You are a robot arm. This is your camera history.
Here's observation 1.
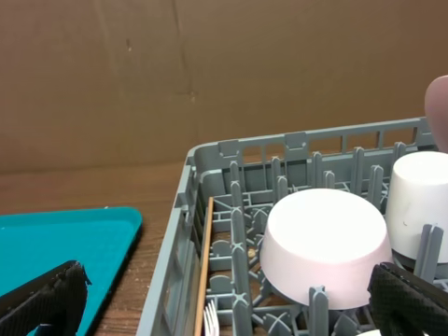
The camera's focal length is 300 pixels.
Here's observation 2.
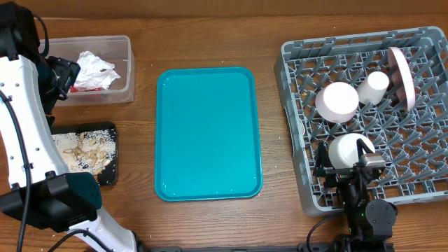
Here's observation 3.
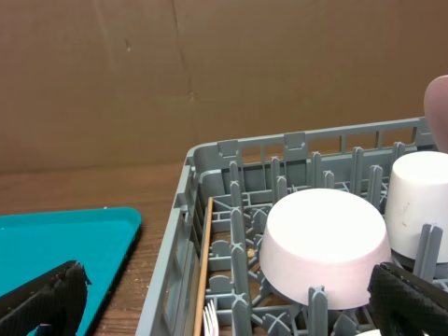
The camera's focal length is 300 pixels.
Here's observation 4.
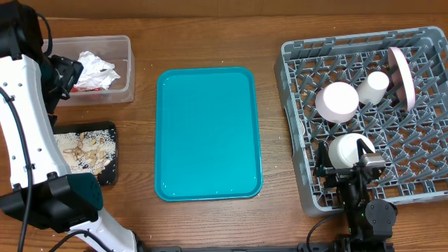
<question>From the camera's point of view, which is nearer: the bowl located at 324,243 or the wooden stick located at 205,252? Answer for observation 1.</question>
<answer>bowl</answer>
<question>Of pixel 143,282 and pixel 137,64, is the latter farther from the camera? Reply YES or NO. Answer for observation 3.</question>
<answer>YES</answer>
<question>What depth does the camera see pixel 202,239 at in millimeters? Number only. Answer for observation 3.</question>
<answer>381</answer>
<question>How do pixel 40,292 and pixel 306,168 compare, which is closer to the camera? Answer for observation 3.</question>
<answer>pixel 40,292</answer>
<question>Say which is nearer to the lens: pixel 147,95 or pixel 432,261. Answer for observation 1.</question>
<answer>pixel 432,261</answer>
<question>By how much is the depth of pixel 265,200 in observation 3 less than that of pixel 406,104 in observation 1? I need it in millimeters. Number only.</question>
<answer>96</answer>
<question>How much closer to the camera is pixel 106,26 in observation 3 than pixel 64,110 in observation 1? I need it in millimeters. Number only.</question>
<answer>86</answer>
